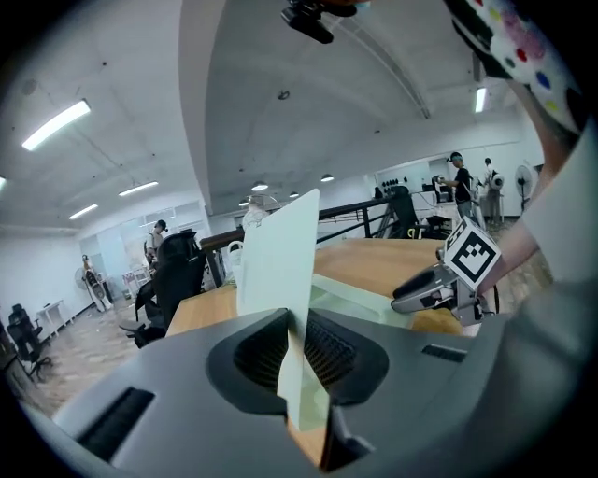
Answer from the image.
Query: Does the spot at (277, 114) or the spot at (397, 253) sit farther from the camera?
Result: the spot at (277, 114)
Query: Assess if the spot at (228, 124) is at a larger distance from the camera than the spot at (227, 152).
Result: no
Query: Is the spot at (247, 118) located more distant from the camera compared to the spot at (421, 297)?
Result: yes
